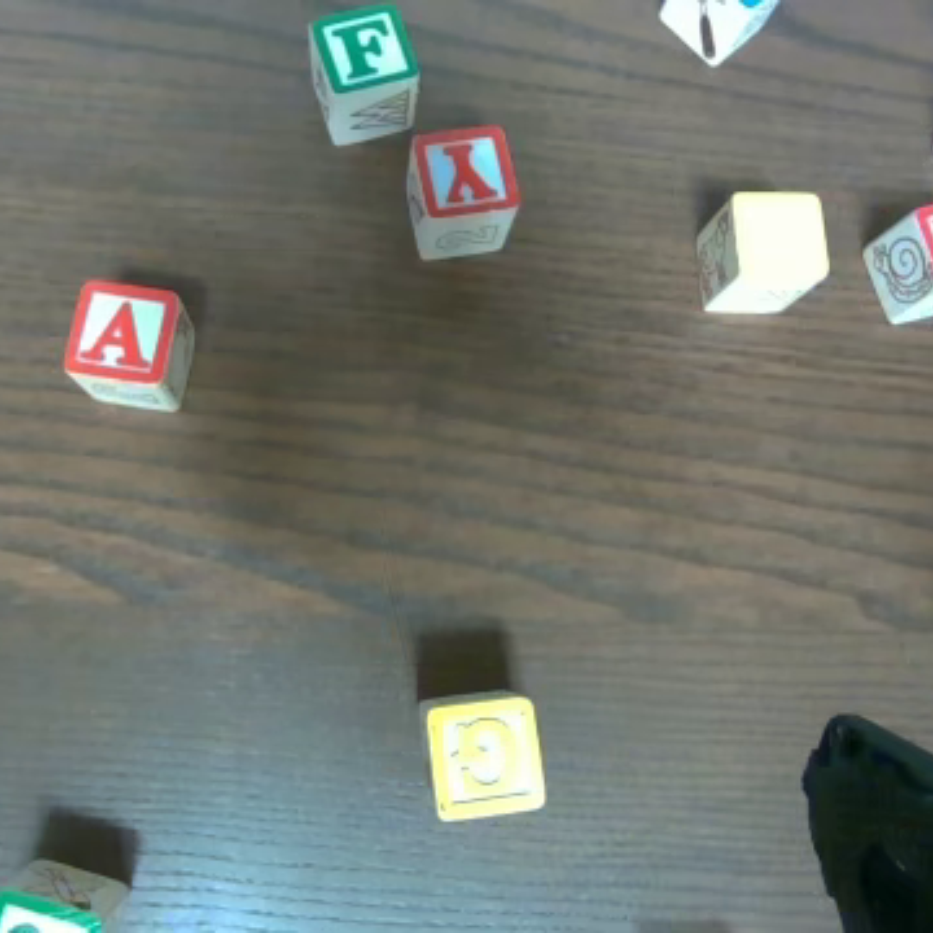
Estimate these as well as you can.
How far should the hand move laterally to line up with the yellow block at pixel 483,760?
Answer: Should be 27 mm to the right.
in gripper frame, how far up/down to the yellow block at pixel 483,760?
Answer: Shift 102 mm down.
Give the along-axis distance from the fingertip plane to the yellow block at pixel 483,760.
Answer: 101 mm forward.
